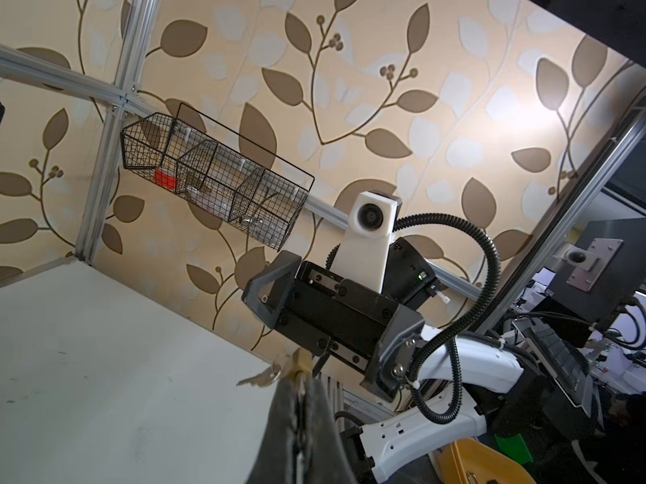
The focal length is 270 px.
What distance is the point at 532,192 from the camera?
65.4 cm

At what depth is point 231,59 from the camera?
604 millimetres

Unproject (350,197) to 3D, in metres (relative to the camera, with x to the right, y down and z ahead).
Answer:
(0.064, -0.102, 0.667)

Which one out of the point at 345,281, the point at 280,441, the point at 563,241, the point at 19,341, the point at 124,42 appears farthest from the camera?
the point at 563,241

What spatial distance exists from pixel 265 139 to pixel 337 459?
0.657 m

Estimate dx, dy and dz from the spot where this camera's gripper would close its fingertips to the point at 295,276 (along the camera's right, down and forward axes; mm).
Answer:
(-17, -23, 143)

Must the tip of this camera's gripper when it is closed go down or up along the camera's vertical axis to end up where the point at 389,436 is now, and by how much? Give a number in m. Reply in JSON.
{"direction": "down", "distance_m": 0.245}

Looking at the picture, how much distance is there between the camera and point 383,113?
2.038ft

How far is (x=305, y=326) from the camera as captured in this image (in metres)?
0.236

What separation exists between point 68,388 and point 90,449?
11.2 centimetres

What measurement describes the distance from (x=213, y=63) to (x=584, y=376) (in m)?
1.170

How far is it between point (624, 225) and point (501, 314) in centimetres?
28.8

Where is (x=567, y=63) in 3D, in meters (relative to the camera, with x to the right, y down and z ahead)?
(0.498, -0.344, 0.594)

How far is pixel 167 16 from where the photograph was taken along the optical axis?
58.8 centimetres

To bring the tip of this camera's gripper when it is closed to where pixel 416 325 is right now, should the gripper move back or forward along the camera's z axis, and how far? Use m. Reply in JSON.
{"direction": "forward", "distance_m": 0.101}

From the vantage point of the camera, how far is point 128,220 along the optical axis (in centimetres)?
71.2

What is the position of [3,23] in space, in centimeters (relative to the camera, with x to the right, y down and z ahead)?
(-48.6, -31.1, 37.5)

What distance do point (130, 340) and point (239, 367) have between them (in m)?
0.248

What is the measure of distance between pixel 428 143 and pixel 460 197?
0.140m

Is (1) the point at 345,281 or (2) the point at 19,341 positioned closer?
(1) the point at 345,281

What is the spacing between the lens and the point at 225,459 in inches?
18.33

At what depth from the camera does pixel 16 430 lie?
1.152 feet

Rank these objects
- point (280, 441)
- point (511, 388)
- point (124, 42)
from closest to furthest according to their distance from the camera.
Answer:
1. point (280, 441)
2. point (511, 388)
3. point (124, 42)

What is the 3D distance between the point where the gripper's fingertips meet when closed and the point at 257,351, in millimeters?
764

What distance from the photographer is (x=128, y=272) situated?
747 mm

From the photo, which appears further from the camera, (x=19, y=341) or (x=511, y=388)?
(x=19, y=341)
